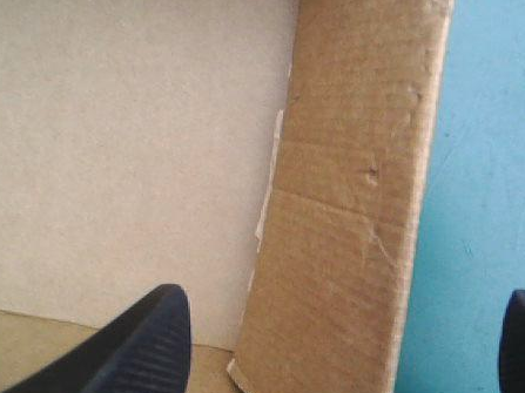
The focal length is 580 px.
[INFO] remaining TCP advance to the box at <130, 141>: 164mm.
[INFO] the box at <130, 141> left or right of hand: Left.
